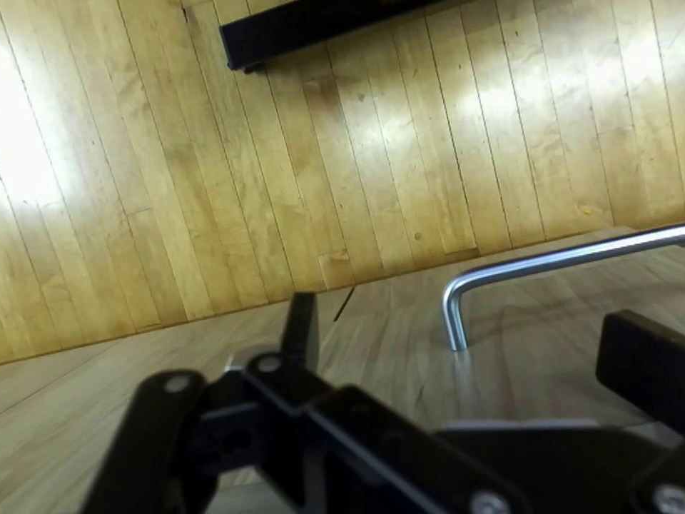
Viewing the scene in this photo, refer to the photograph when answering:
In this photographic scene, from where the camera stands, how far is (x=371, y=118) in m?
0.91

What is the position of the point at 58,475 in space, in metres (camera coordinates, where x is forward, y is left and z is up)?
(0.453, 0.240, -0.185)

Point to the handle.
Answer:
(584, 260)

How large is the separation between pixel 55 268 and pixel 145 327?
22.0 cm

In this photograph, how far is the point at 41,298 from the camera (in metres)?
1.09

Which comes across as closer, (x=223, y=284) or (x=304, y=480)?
(x=304, y=480)

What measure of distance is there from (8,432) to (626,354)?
67.6 cm

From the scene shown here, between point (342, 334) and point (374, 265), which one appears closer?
point (342, 334)

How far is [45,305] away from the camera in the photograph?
109.7 cm

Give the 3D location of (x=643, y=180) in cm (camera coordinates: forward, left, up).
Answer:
(85.8, -50.6, 12.9)

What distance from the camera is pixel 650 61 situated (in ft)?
2.69

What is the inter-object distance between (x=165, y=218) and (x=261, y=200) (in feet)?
0.64

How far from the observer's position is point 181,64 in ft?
3.12

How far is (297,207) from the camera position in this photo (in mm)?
967

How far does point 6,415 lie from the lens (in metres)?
0.68

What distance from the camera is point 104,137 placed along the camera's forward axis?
1.00 m

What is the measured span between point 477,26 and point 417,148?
22.0cm
